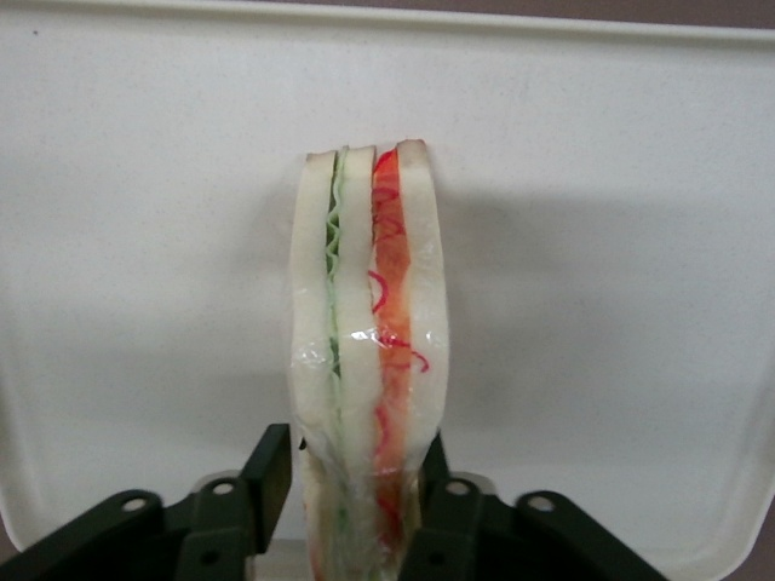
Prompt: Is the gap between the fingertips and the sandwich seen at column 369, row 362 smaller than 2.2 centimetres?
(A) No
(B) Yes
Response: (A)

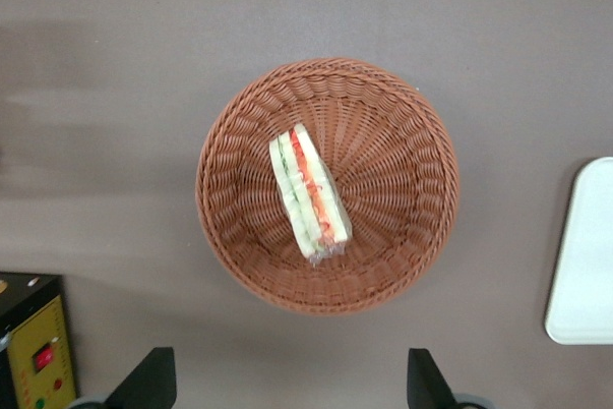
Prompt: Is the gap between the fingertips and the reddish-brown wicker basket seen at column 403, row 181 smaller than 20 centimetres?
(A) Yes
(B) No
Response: (B)

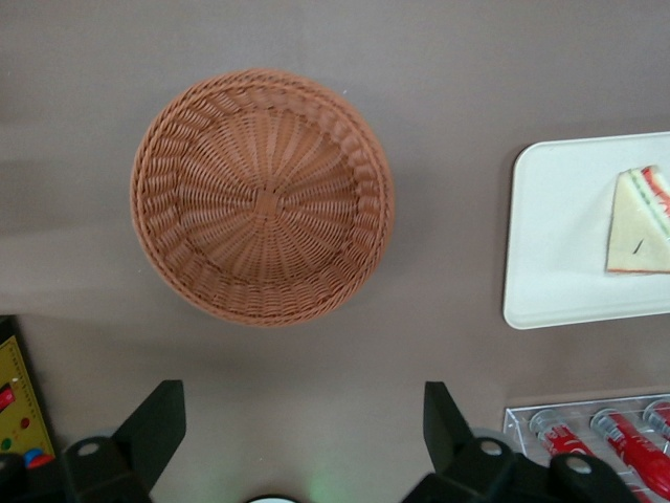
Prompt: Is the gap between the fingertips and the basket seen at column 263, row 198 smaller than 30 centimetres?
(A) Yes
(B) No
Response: (B)

